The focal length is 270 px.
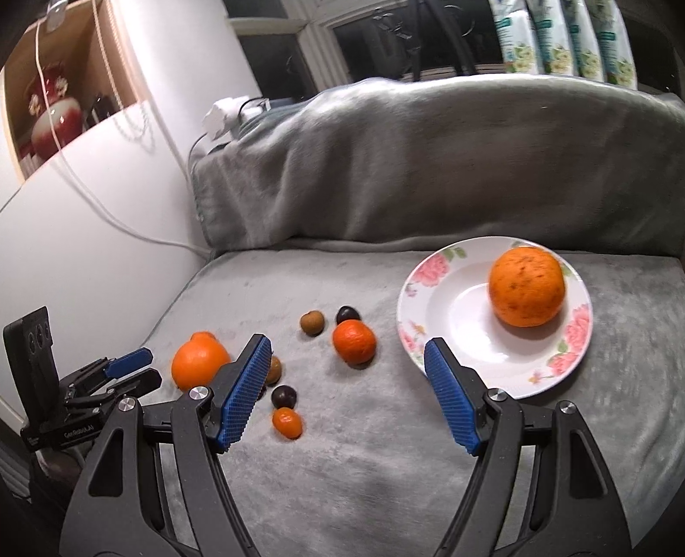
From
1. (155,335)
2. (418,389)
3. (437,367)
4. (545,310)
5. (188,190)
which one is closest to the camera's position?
(437,367)

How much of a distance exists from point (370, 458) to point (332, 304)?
0.590 ft

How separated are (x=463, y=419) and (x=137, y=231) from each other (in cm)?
54.1

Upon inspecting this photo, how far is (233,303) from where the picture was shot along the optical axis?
0.378 meters

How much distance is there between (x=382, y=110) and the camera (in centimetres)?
23.1

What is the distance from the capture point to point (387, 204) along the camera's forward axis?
30.6 cm

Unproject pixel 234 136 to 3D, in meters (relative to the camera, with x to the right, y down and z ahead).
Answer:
(-0.191, -0.247, 0.391)

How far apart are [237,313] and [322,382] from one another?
187mm

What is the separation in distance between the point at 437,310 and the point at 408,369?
2.46 inches

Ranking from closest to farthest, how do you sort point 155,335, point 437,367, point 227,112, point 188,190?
point 437,367 → point 227,112 → point 155,335 → point 188,190

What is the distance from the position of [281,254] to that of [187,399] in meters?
0.375

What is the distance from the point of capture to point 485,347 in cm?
19.6

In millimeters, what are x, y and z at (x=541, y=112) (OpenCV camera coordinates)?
(183, -152, 158)

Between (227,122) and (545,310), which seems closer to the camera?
(545,310)

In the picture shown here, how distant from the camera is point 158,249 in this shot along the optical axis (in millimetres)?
427

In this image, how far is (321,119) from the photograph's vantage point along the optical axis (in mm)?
271

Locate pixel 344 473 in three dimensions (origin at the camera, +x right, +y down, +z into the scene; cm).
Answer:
(0.1, 14.4, 16.0)

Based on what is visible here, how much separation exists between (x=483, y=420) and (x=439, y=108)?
0.834ft

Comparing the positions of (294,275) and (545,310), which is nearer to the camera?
(545,310)

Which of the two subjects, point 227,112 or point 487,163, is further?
point 227,112

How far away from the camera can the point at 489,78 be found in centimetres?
17.1

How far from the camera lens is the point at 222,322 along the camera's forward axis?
35.3 centimetres

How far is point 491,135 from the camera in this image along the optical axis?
0.656 ft
